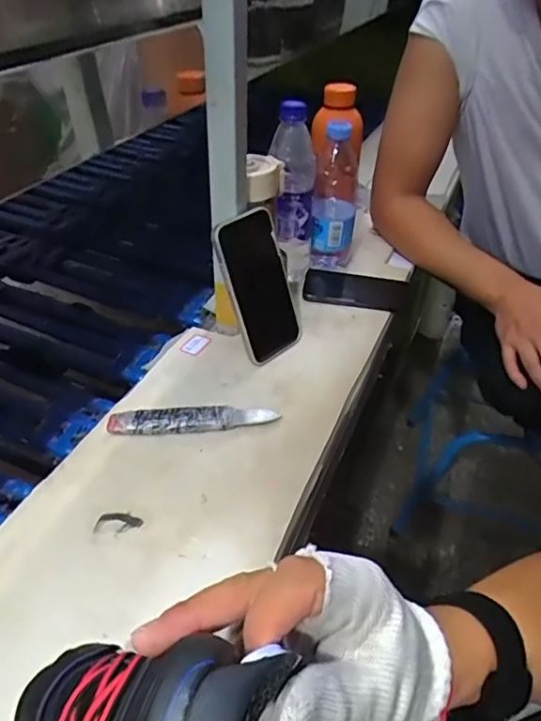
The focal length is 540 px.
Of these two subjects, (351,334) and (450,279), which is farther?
(450,279)

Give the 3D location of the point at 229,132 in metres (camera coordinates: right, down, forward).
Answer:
(-0.039, -0.217, 0.510)

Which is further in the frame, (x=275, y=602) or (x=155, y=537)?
(x=155, y=537)

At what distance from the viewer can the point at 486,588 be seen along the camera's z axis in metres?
0.343

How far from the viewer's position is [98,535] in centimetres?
44.3

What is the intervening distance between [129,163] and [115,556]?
1054mm

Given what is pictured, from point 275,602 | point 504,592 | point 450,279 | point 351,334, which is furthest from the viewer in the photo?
point 450,279

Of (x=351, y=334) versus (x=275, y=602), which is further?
(x=351, y=334)

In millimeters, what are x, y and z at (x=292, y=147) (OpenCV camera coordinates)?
(27, -264, 664)

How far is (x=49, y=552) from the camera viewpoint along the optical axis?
0.427 meters

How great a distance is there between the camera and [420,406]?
1484 millimetres

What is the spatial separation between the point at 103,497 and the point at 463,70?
677 mm

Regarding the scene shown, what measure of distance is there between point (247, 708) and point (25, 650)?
26.9cm

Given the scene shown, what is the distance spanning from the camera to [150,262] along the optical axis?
0.911 metres

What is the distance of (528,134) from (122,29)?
1099 millimetres

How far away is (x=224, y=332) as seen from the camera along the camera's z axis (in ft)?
2.172

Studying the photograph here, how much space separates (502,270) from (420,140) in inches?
11.12

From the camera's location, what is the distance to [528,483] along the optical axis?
1.313 meters

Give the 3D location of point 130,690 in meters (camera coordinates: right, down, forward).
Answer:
(-0.060, 0.142, 0.230)

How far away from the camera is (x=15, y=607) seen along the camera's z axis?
39.7 cm

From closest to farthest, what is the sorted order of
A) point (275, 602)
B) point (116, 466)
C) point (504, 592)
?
point (275, 602) < point (504, 592) < point (116, 466)

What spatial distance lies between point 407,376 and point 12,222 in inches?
42.62

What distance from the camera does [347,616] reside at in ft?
0.790
